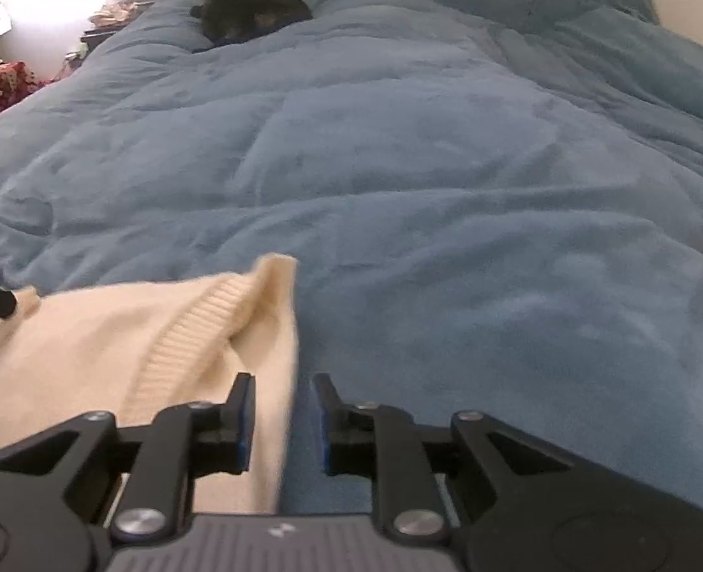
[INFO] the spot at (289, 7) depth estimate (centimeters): 102.9
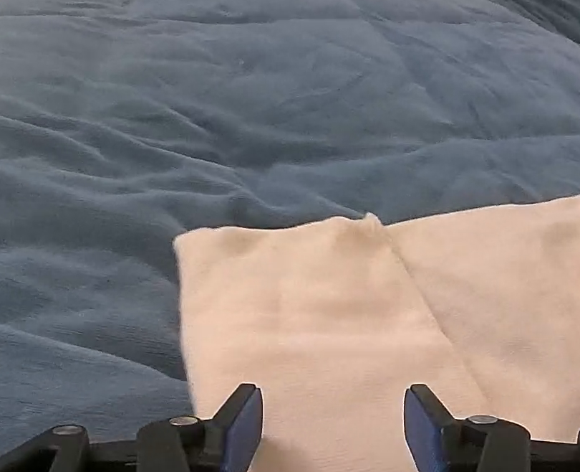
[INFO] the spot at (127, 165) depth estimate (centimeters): 34.4
